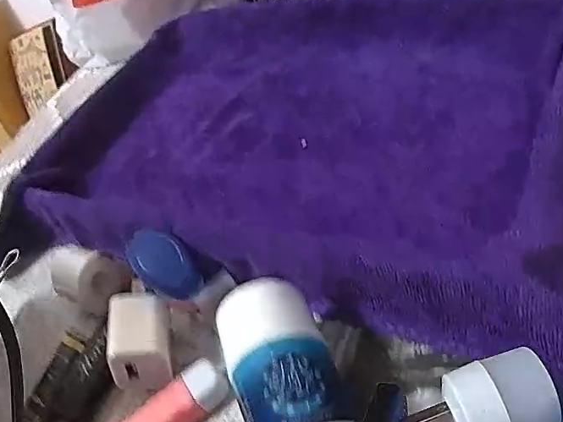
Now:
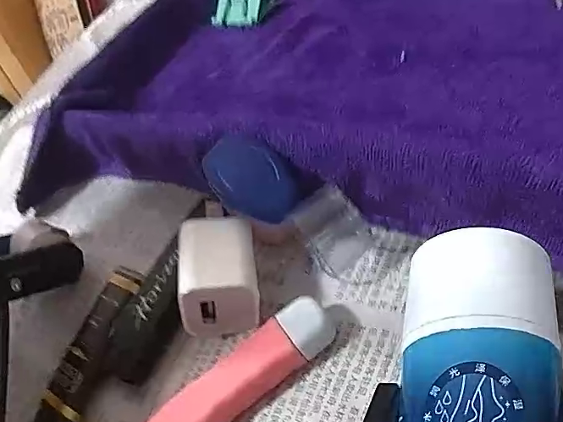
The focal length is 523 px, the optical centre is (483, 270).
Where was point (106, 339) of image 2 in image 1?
[58, 390]
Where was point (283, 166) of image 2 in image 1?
[187, 254]
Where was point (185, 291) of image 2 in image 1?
[113, 354]
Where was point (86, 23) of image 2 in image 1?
[57, 84]
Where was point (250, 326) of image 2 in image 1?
[163, 383]
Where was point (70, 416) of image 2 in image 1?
out of view
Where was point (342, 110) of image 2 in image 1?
[249, 194]
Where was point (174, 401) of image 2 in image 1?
out of view
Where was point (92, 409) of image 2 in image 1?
out of view
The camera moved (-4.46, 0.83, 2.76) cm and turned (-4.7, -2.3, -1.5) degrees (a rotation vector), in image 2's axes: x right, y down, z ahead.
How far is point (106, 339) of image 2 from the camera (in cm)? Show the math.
In image 1: (58, 390)
Lens distortion: too large to triangulate
Depth ≈ 15.5 cm
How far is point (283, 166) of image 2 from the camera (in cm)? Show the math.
In image 1: (187, 254)
Lens distortion: too large to triangulate
Depth ≈ 15.8 cm
